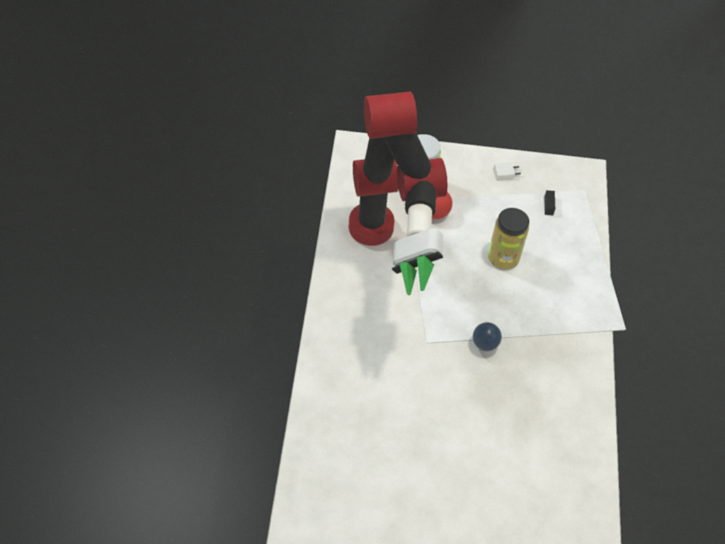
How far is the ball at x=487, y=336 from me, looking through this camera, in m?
1.91 metres
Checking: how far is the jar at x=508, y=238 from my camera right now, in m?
1.97 metres
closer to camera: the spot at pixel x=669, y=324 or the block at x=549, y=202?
the block at x=549, y=202
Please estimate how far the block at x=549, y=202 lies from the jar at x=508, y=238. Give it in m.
0.22 metres
